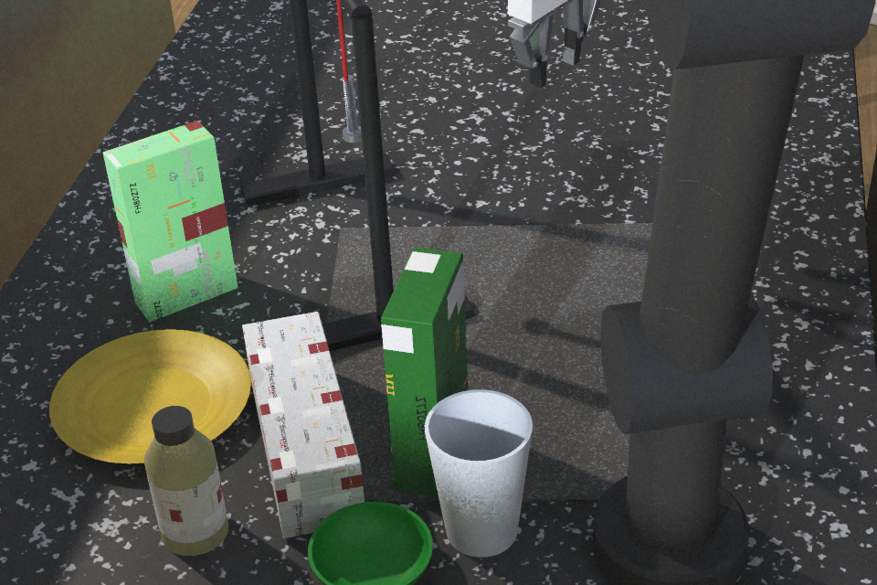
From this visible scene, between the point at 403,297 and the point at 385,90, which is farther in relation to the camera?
the point at 385,90

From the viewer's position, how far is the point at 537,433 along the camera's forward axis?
4.016 ft

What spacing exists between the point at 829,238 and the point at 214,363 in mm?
610

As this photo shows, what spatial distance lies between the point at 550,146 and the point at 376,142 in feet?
1.351

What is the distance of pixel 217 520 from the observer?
113.0 centimetres

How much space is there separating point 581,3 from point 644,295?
43.7 centimetres

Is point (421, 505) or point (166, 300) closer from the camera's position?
point (421, 505)

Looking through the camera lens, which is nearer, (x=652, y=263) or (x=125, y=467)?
(x=652, y=263)

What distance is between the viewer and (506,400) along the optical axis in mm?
1099

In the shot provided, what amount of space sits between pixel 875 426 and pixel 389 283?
0.436m

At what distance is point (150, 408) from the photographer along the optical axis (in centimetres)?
126.8

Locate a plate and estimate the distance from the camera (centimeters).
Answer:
(142, 384), 129.3 centimeters

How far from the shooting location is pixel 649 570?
105.5cm

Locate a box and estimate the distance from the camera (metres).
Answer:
(172, 219), 1.322 metres

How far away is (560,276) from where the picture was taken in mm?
1395

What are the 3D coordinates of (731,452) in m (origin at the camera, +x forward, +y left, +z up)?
(1.201, -0.242, -0.132)

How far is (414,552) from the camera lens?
111.7 cm

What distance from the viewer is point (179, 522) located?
1112mm

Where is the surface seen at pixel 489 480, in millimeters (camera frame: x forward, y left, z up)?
(1058, -37, -137)
